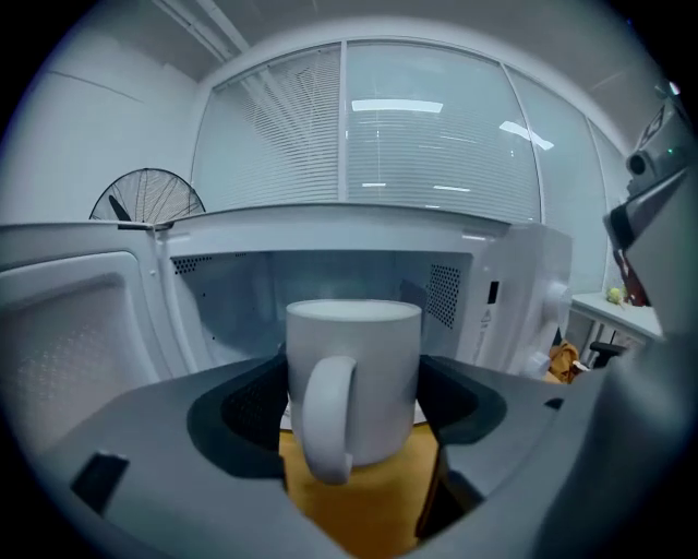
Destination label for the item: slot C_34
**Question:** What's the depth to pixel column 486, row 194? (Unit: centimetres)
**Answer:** 60.1 centimetres

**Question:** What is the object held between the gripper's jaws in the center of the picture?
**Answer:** It is a white mug with a handle.

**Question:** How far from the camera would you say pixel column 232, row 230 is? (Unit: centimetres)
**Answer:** 10.7 centimetres

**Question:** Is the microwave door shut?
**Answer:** No, the microwave door is open.

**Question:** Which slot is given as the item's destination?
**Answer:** Slot C_34

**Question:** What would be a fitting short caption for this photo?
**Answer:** Gripper holding a mug before an open microwave

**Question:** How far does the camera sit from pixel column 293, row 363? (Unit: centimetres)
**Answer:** 9.1 centimetres

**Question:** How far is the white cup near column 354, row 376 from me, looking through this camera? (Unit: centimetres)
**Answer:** 7.6 centimetres

